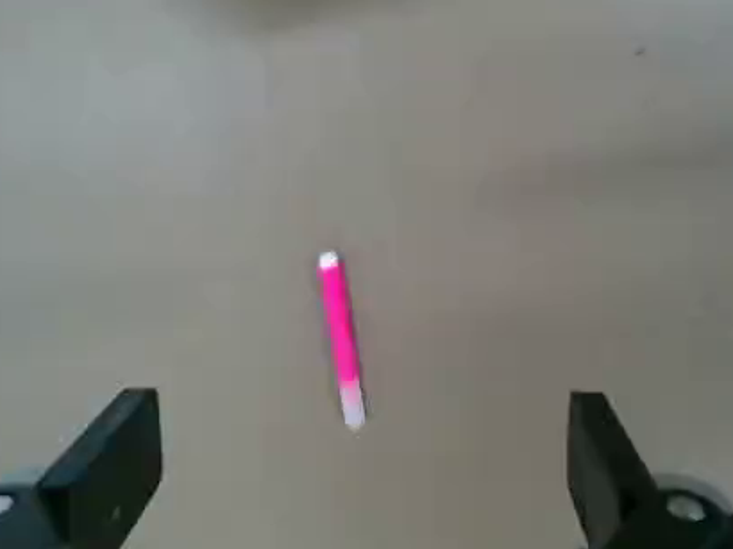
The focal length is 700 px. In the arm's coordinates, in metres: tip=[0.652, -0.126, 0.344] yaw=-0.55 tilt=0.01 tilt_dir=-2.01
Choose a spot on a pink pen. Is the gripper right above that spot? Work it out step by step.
Pink pen: at (333, 278)
Spot straight below the gripper: (401, 180)
Offset right in the image ≈ -0.051 m
Offset up in the image ≈ -0.070 m
Image right, in the arm's axes = (cos(yaw), sin(yaw)) = (cos(-0.55), sin(-0.55)) = (0.853, -0.523)
Image up, in the arm's axes = (-sin(yaw), cos(yaw)) = (0.523, 0.853)
Move = offset right · image right + offset up · image up = -0.051 · (0.853, -0.523) + (-0.070) · (0.523, 0.853) = (-0.080, -0.033) m
Target = tip + move = (0.652, -0.126) + (-0.080, -0.033) = (0.572, -0.159) m
Length of the move = √((-0.080)² + (-0.033)²) = 0.087 m
Lined up (within 0.02 m)? 0.087 ≥ 0.02, so no
